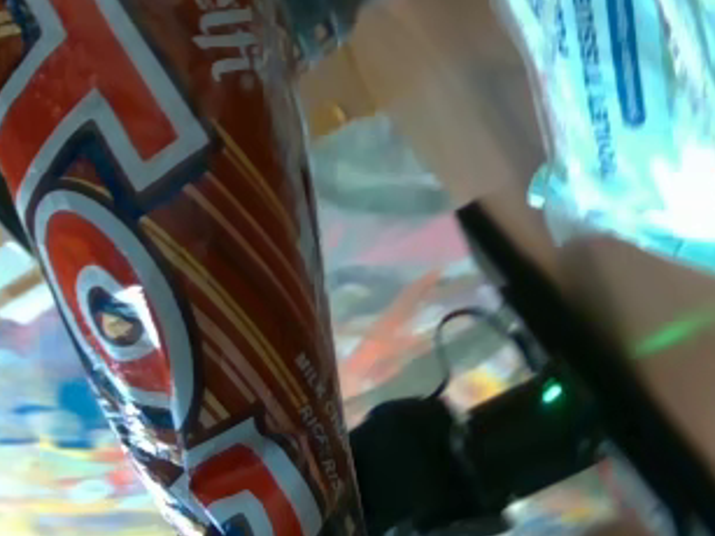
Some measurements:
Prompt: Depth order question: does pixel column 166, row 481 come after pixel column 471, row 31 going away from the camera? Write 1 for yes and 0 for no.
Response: 0

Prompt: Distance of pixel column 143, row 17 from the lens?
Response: approximately 0.077 metres

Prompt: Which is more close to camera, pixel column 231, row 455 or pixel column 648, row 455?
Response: pixel column 231, row 455

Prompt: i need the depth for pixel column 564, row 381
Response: approximately 0.475 metres

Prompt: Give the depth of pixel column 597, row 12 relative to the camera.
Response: approximately 0.151 metres

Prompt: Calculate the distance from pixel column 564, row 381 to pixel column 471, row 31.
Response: approximately 0.218 metres

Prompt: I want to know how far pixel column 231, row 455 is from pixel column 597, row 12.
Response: approximately 0.115 metres

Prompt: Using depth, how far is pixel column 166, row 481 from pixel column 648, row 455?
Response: approximately 0.408 metres

